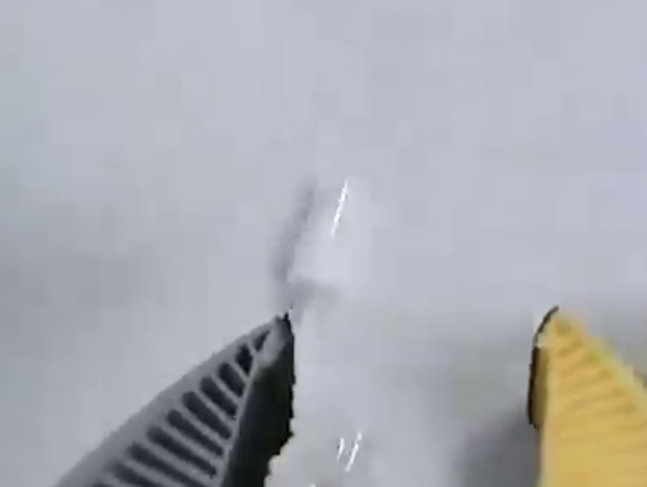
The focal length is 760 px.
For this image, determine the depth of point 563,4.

11.7 in

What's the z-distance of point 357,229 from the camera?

11.2 in

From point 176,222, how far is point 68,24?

3.8 in

